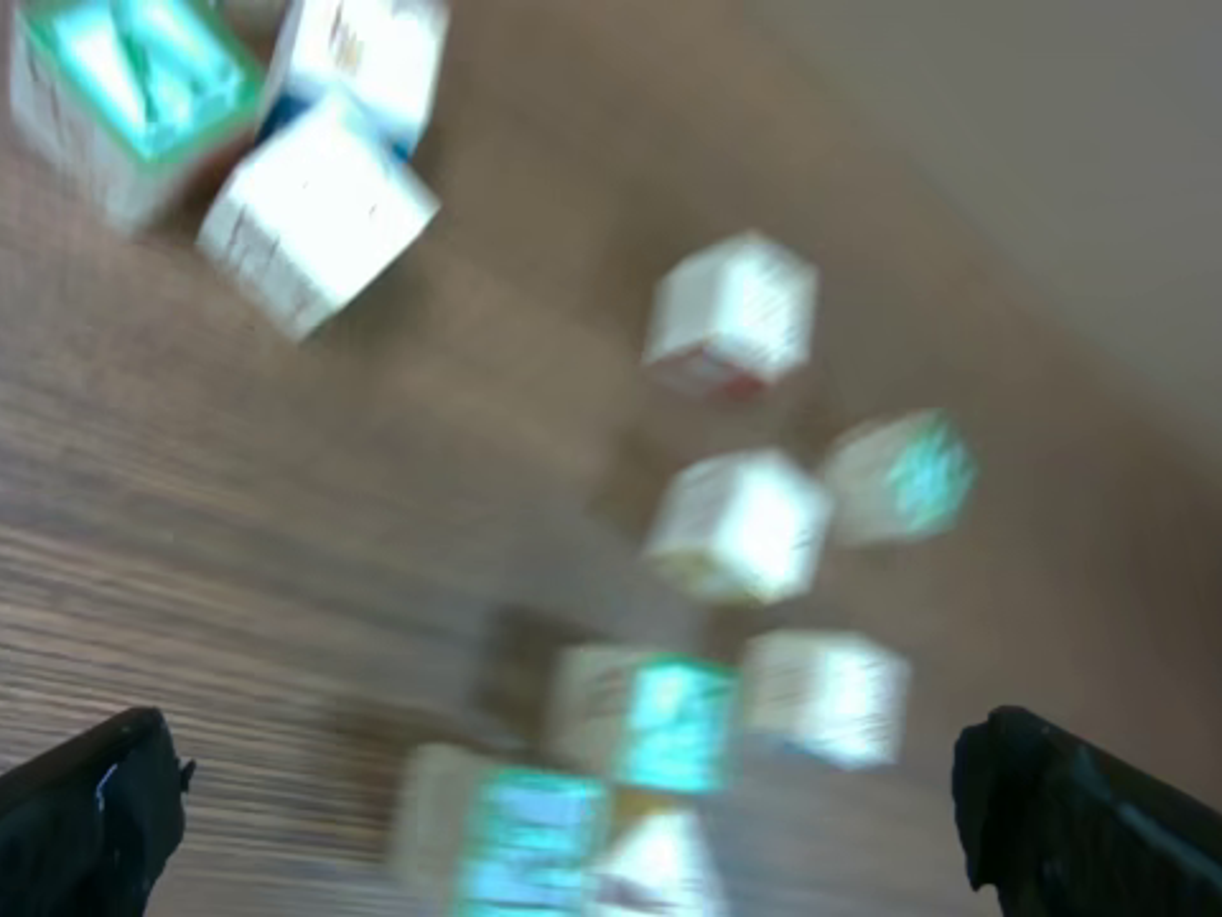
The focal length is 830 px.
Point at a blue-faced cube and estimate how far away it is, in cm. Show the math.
Position in the image: (136, 77)
Endpoints: (14, 115), (260, 115)
Apparent size = 260 - 14 = 246 px
Real size ~ 4.6 cm
Distance from the camera = focal length * real size / apparent size = 830 * 4.6 / 246 = 15.5 cm
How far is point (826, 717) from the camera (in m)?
0.224
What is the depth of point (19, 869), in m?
0.069
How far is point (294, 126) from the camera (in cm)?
15.7
